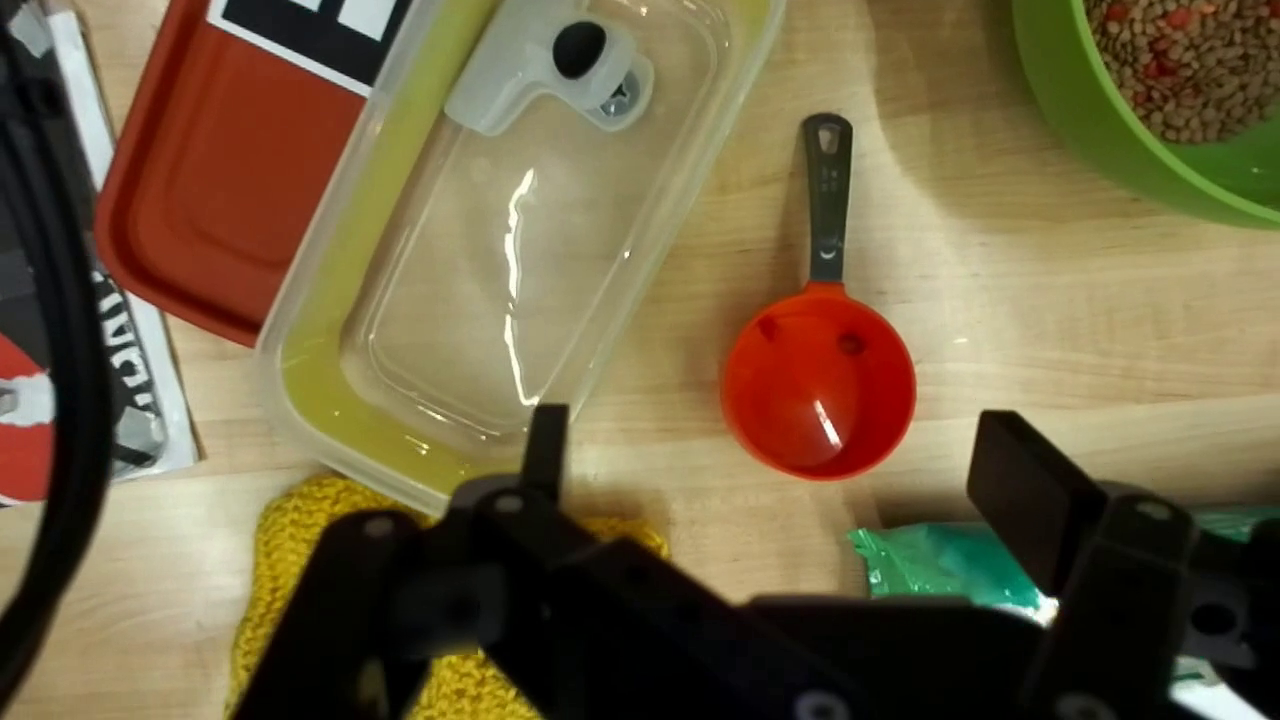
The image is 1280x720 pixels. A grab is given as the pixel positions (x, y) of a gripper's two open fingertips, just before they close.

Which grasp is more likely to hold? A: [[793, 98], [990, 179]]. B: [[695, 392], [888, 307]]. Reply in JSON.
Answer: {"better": "B", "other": "slips"}

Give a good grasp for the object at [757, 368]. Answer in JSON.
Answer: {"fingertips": [[710, 422], [884, 307]]}

